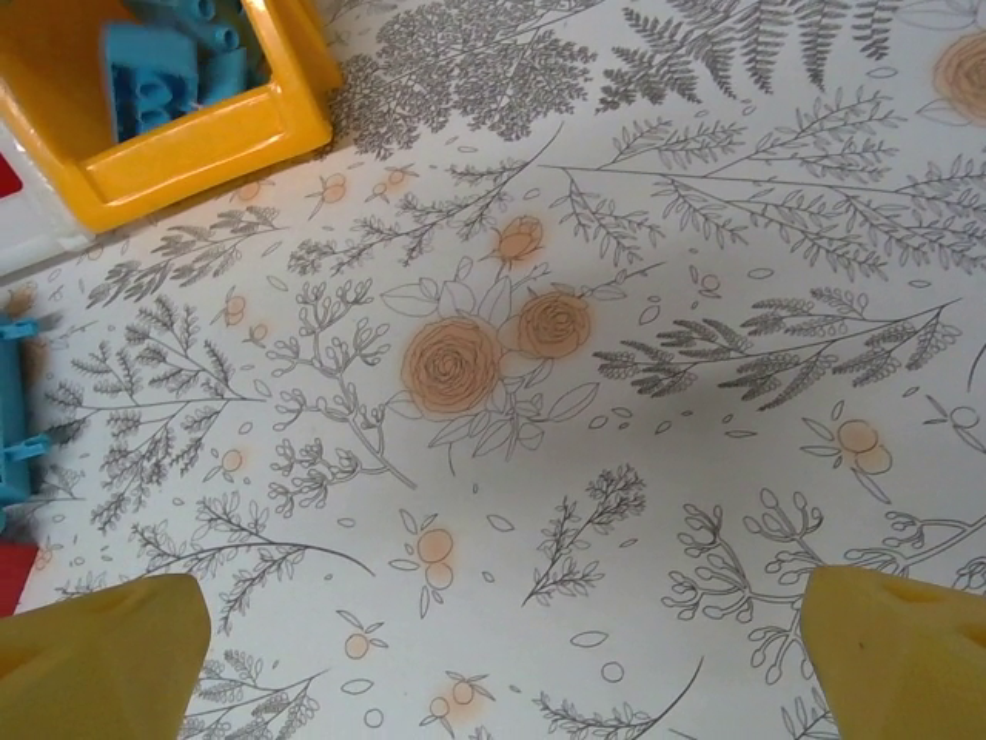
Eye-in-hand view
lateral and vertical TCP move to the yellow bin near column 111, row 184 - 163 mm to the left; 36 mm up
end effector to the yellow bin near column 111, row 184 axial - 193 mm
